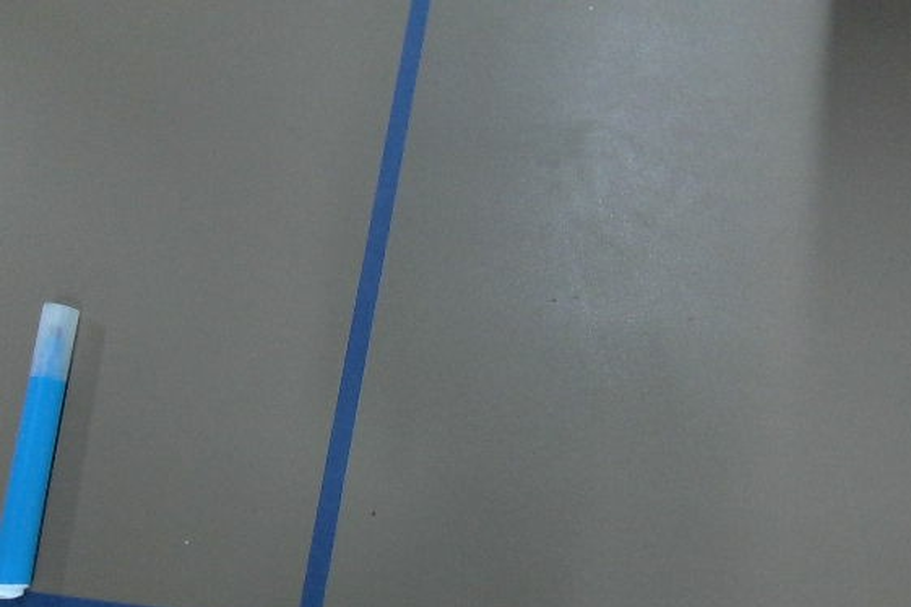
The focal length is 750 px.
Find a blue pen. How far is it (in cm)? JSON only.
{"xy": [52, 356], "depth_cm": 34.6}
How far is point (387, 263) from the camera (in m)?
0.367
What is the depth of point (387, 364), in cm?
35.6
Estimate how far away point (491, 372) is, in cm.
35.5
